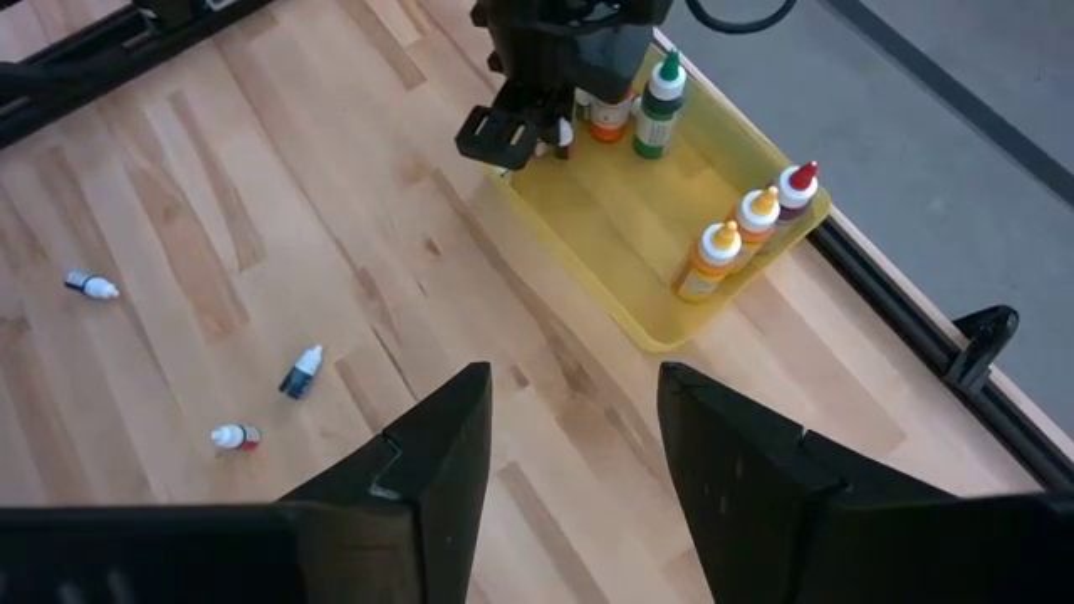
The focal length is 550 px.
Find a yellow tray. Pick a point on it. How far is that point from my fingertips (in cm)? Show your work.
Where the fingertips would meet: at (585, 390), depth ≈ 10.9 cm
Yellow tray: at (621, 208), depth ≈ 50.2 cm
Ahead = object depth - fingertip depth = 50.2 - 10.9 = 39.3 cm
Right of the fingertips ≈ 7.1 cm
Down from the fingertips ≈ -10.0 cm
Straight-line distance = √(ahead² + right² + down²) = √(39.3² + 7.1² + (-10.0)²) = 41.2 cm
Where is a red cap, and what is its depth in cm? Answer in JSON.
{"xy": [802, 175], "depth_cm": 38.6}
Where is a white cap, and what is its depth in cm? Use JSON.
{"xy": [225, 437], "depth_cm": 42.1}
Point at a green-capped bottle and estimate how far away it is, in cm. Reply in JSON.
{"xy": [662, 99], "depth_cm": 44.0}
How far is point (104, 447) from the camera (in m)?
0.46
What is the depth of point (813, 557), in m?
0.06
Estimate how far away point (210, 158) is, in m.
0.55
